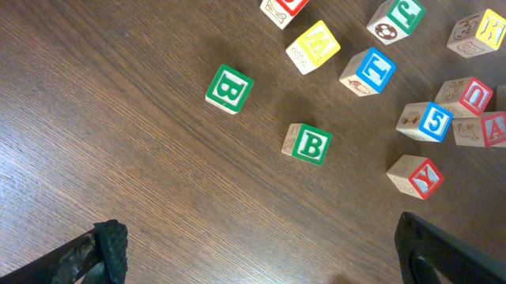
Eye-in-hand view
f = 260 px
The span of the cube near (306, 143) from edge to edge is 3.8 cm.
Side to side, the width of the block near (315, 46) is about 3.9 cm.
